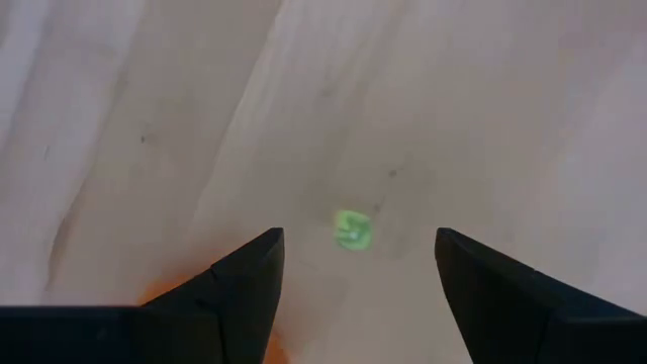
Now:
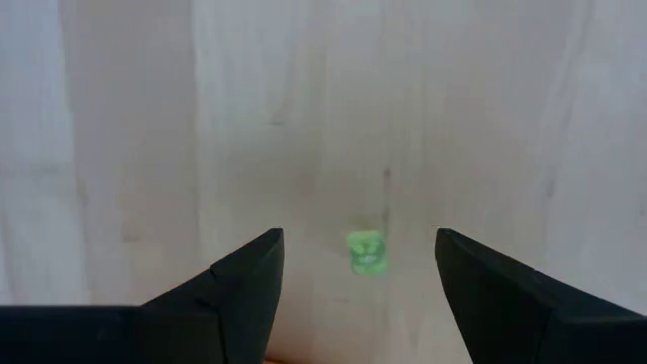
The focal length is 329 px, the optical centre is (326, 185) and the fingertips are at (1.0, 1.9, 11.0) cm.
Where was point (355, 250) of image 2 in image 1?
[341, 226]
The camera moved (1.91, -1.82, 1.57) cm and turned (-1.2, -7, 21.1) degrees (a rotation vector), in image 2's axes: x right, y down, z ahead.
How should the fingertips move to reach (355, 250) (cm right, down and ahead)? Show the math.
In image 1: (341, 226)
Lens distortion: small
With the camera's turn undone = (341, 226) rotated by (1.2, 7, -21.1) degrees = (394, 204)
Disparity in y = 204 − 250 = -46 px
Pixels from centre = 204 − 185 = 19 px
Depth = (focal length × move down − pixels from centre × move ahead) ÷ disparity = (329 × (-1.82) − 19 × 1.57) ÷ (-46) = (-598.78 − 29.83) ÷ (-46) = -628.61 ÷ (-46) = 13.7 cm
Right of the camera = (x − centre x) × depth ÷ focal length = (355 − 326) × 13.7 ÷ 329 = 1.2 cm
Down from the camera = (y − centre y) × depth ÷ focal length = (250 − 185) × 13.7 ÷ 329 = 2.7 cm
From the fingertips = (right, down, depth) − fingertips = (1.2, 2.7, 13.7) − (1.0, 1.9, 11.0) = (0.2, 0.8, 2.7) cm
If I closed now, would that point be between the fingertips? no
